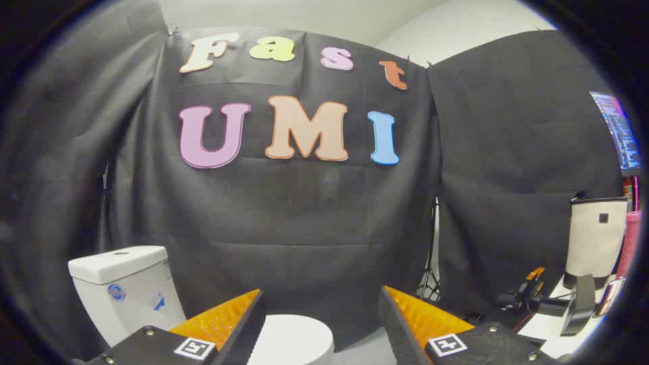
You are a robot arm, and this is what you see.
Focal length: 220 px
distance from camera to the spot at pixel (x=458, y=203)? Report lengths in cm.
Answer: I'd estimate 101.6 centimeters.
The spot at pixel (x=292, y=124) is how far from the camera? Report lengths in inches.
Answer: It's about 35.9 inches away.
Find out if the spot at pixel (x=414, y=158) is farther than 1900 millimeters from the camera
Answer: nope
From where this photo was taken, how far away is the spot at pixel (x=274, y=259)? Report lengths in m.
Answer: Looks like 0.823 meters.
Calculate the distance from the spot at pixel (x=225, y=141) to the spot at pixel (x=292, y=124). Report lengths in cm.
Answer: I get 29.3 centimeters.
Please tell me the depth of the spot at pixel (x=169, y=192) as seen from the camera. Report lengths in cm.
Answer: I'd say 77.8 centimeters.
